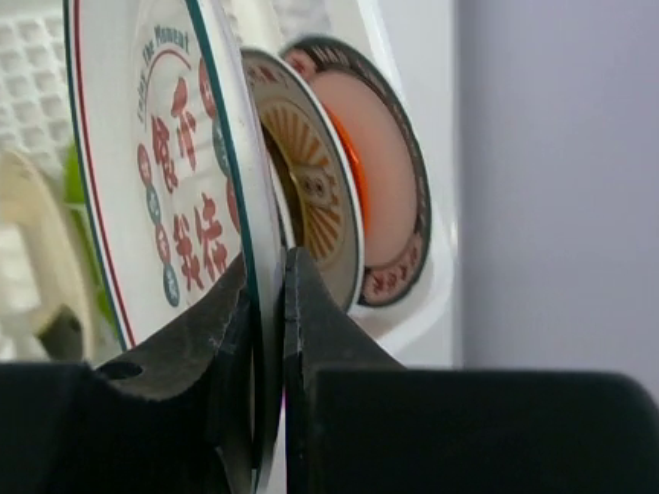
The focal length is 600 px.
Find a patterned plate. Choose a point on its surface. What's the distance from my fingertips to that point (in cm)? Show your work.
Where the fingertips would meet: pixel (275, 262), depth ≈ 14.9 cm
Patterned plate: pixel (293, 116), depth ≈ 39.2 cm
Ahead = object depth - fingertip depth = 39.2 - 14.9 = 24.3 cm
Right of the fingertips ≈ 0.2 cm
Down from the fingertips ≈ -6.4 cm
Straight-line distance = sqrt(ahead^2 + right^2 + down^2) = sqrt(24.3^2 + 0.2^2 + (-6.4)^2) = 25.1 cm
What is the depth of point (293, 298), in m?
0.106
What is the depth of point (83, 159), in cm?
26.5
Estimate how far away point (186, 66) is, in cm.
18.1
